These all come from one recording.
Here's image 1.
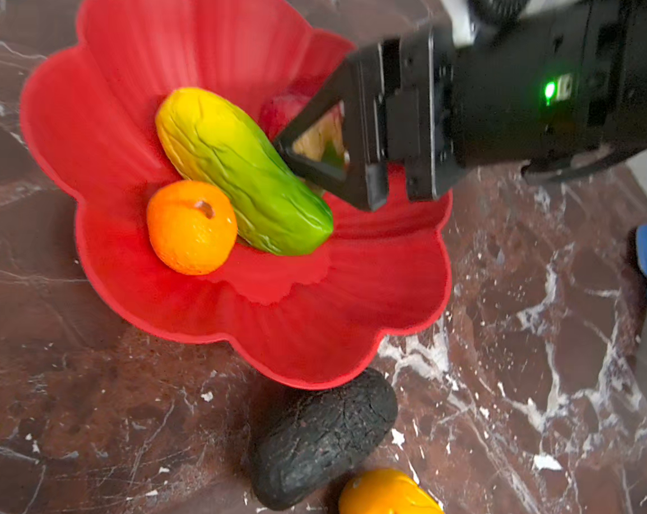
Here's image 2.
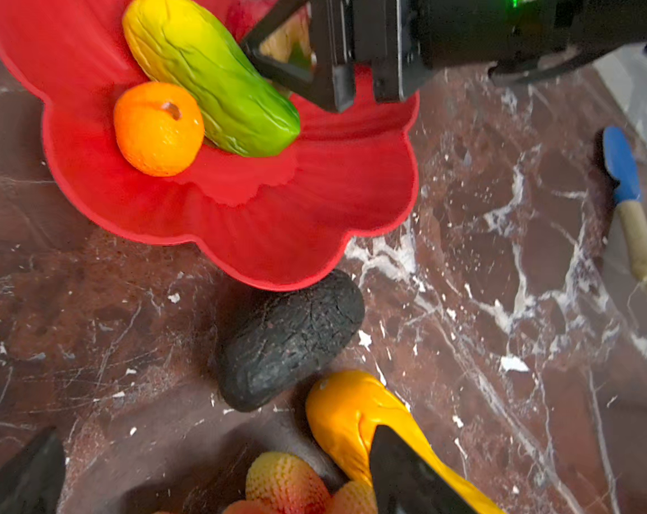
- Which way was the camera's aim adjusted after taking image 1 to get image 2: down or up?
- down
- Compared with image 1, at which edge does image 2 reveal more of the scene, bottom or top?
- bottom
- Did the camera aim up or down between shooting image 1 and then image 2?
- down
